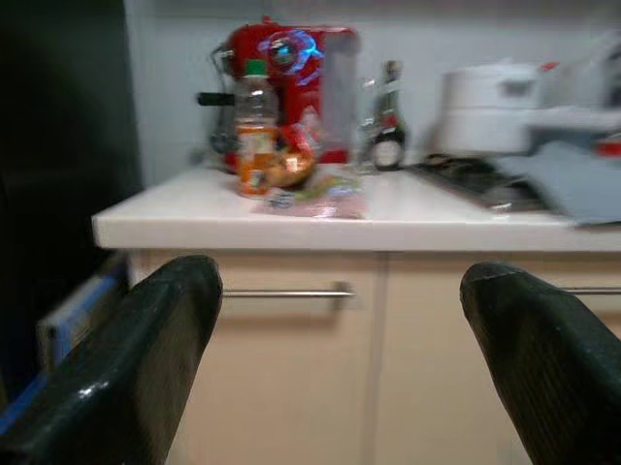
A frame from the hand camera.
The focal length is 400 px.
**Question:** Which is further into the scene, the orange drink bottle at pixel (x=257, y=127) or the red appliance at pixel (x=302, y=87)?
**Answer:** the red appliance

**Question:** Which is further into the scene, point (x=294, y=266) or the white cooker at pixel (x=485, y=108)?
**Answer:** the white cooker at pixel (x=485, y=108)

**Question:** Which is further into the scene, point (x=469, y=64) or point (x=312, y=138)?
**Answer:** point (x=469, y=64)

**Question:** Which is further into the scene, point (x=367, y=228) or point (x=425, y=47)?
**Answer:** point (x=425, y=47)

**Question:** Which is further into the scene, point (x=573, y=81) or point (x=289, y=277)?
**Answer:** point (x=573, y=81)

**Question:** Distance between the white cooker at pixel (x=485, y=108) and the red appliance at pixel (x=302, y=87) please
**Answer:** 0.360 m

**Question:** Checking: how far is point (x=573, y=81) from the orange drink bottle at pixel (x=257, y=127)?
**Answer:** 0.698 m

